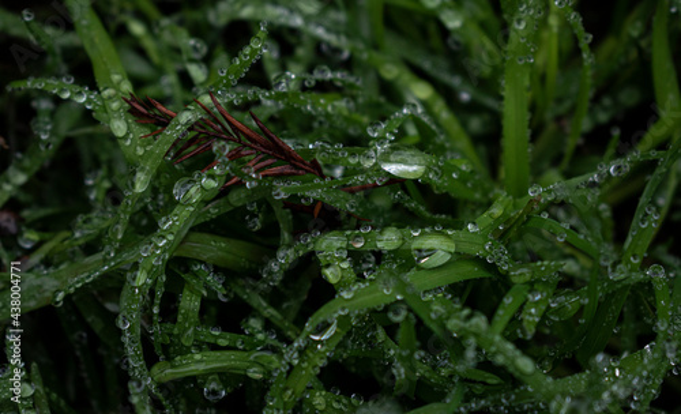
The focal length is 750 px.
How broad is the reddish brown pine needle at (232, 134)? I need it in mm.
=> 13 mm
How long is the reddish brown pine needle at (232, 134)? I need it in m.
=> 0.048 m
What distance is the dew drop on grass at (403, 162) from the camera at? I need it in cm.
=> 12.0 cm
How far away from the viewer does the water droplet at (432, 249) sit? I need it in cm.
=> 11.6 cm
